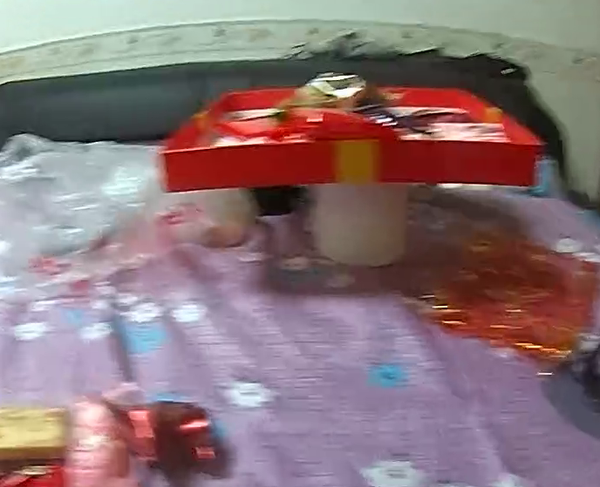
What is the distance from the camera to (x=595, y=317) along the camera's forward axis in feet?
1.213

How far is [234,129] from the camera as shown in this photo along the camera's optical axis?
46.5 cm

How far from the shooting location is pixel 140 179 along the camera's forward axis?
0.411 metres

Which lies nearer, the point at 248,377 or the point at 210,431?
the point at 210,431

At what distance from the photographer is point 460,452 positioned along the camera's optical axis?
266 millimetres

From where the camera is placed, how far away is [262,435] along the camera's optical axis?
279 millimetres

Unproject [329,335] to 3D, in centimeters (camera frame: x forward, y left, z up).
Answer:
(36.6, -2.0, -6.4)

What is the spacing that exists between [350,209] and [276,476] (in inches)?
10.26

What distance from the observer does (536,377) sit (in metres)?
0.328

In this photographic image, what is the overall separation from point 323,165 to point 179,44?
153.0cm

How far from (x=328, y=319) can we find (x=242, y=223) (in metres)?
0.162

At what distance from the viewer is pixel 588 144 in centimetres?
170.8

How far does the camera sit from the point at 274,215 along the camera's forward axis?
586 millimetres

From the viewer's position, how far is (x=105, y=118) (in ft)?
5.026

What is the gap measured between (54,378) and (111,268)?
0.370ft

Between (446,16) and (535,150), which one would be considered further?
(446,16)

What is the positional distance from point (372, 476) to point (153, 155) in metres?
0.317

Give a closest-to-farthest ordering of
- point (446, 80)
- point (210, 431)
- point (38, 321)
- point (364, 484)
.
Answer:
point (364, 484) → point (210, 431) → point (38, 321) → point (446, 80)

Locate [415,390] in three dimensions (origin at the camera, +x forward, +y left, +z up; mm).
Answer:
(316, -72, -89)

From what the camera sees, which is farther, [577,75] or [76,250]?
[577,75]

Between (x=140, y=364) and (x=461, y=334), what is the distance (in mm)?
224

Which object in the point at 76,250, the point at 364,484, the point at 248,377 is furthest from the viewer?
the point at 76,250

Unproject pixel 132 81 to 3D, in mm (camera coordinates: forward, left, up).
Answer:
(1563, 504, 519)
